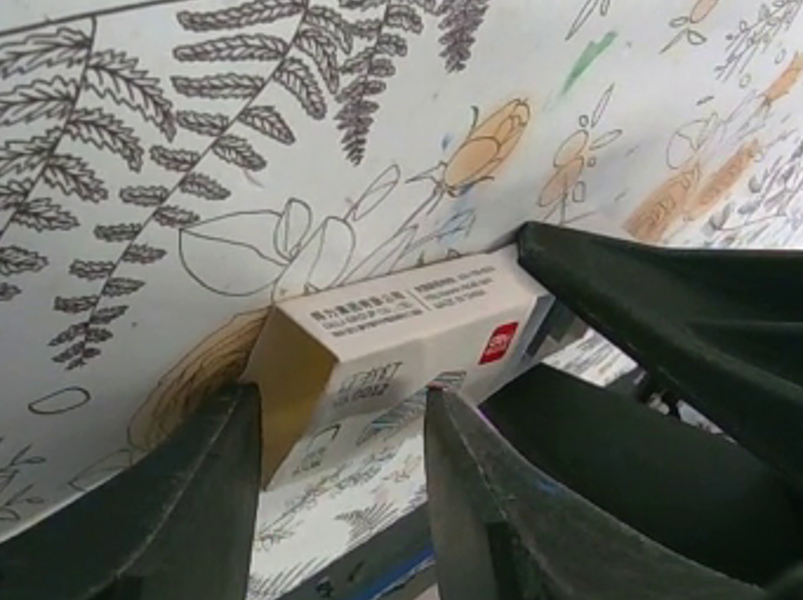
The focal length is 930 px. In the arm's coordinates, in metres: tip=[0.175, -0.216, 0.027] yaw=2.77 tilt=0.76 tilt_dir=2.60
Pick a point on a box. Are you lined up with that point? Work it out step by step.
Box: pixel (344, 363)
Where the gripper would land if lowered straight down: (340, 407)
Error right in the image ≈ 0.000 m
Error up in the image ≈ 0.017 m
Image right, in the arm's axes = (cos(yaw), sin(yaw)) = (cos(2.77), sin(2.77)) = (-0.932, 0.363)
Image up, in the arm's axes = (-sin(yaw), cos(yaw)) = (-0.363, -0.932)
Move = error right · image right + error up · image up = 0.000 · (-0.932, 0.363) + 0.017 · (-0.363, -0.932) = (-0.006, -0.016) m
Target = tip + move = (0.175, -0.216) + (-0.006, -0.016) = (0.169, -0.232) m
Length of the move = √((-0.006)² + (-0.016)²) = 0.017 m
Lined up (within 0.02 m)? 0.017 < 0.02, so yes
